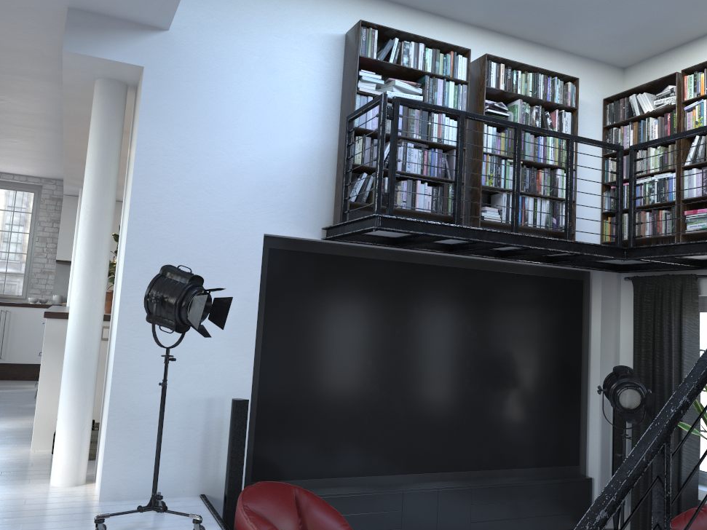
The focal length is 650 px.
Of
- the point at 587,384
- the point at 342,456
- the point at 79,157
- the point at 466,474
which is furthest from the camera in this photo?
the point at 79,157

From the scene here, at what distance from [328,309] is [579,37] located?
3.43m

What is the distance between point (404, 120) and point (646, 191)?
239cm

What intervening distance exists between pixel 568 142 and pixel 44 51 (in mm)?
4267

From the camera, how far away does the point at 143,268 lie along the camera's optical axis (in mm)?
4523

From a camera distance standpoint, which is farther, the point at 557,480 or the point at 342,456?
the point at 557,480

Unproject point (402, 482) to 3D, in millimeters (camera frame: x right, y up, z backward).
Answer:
(403, -1792, -5391)

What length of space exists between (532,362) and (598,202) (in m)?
1.72

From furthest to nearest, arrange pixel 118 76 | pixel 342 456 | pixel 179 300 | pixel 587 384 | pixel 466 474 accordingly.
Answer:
pixel 587 384
pixel 466 474
pixel 342 456
pixel 118 76
pixel 179 300

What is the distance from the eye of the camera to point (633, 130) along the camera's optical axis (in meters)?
6.01

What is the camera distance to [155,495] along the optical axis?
391 centimetres

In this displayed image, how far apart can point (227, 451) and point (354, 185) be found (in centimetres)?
217

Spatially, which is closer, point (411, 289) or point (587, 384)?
point (411, 289)

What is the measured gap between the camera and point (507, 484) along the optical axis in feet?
18.8

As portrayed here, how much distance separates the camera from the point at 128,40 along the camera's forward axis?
14.9 feet

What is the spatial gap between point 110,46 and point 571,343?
15.6ft

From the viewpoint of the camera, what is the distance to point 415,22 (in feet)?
18.1

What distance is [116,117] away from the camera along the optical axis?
4.90 metres

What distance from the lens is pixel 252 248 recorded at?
4845 mm

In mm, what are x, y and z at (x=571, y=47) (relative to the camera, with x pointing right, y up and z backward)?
(2094, 2083, -6091)

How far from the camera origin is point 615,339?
20.6 feet

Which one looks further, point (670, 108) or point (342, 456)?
point (670, 108)

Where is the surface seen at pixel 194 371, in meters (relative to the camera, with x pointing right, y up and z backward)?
(-1.13, -0.76, -4.64)
